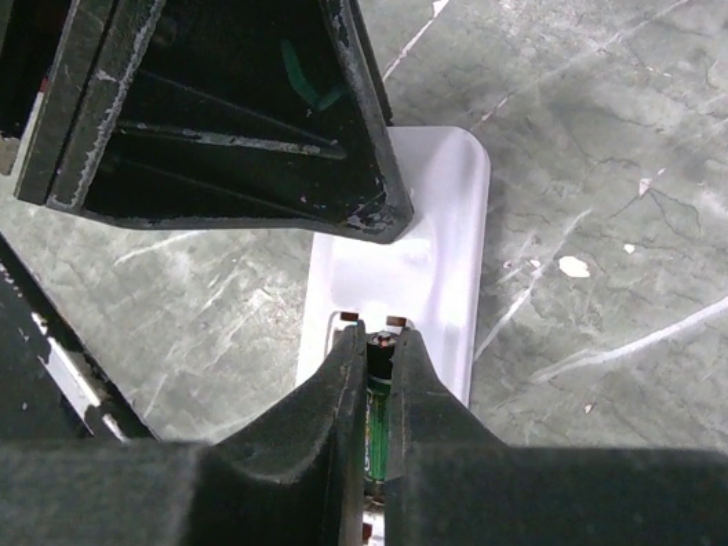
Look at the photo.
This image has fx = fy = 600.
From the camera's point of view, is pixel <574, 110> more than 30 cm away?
no

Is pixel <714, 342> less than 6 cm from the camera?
no

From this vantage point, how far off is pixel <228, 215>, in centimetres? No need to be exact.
13 cm

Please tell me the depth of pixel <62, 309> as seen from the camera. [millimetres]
232 mm

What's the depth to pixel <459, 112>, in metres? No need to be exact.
0.18 m

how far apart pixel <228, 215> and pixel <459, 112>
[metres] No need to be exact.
0.08 m

